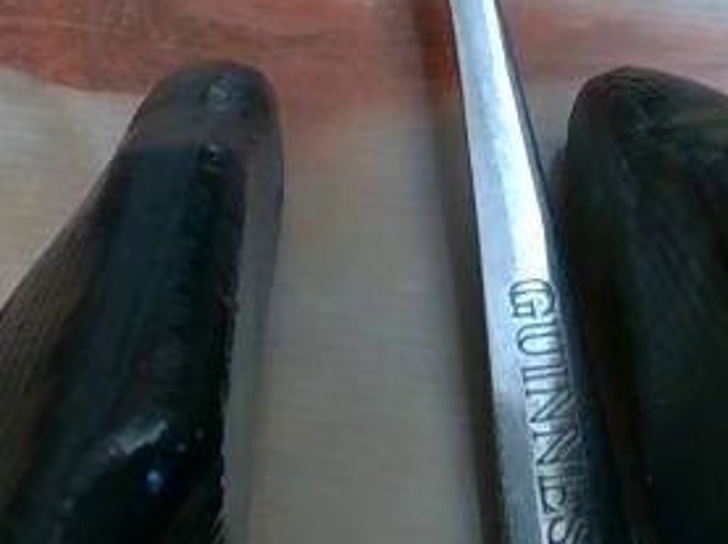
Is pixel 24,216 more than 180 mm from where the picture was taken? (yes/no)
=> no
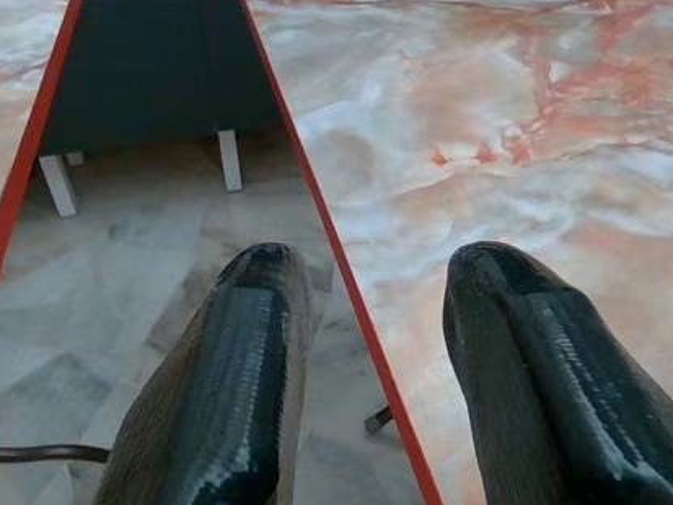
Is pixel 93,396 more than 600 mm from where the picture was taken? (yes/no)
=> yes
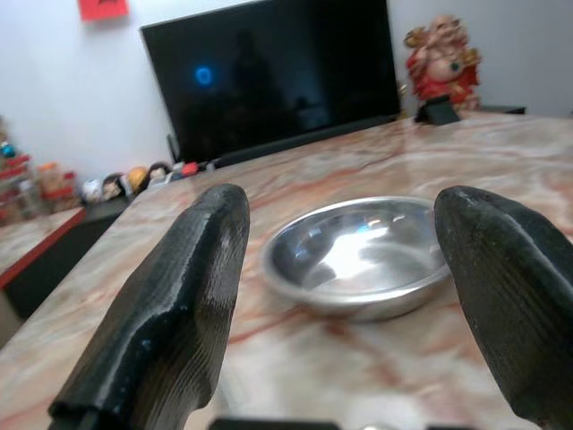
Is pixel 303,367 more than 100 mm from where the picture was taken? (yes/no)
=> yes
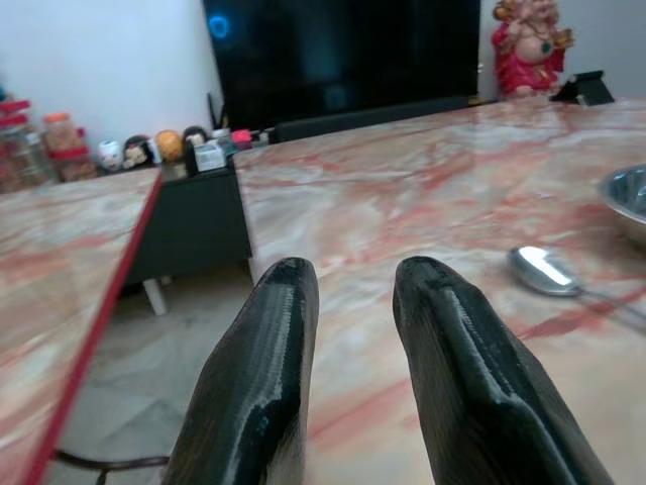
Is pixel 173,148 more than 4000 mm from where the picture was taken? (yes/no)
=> no
